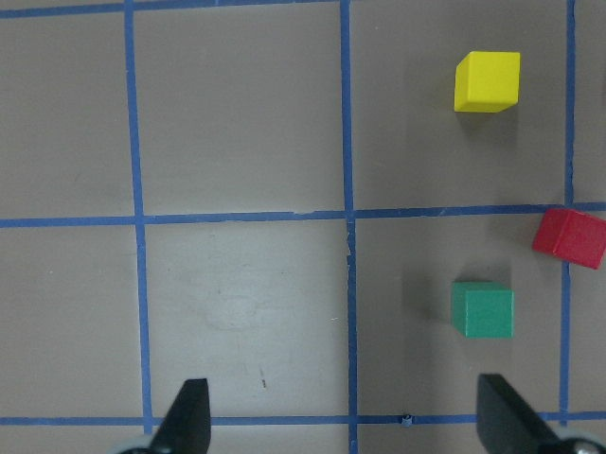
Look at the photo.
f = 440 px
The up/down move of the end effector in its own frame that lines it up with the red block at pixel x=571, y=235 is 18 millimeters up.
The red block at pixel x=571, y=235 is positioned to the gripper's right.
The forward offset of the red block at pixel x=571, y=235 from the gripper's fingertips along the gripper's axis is 286 millimeters.
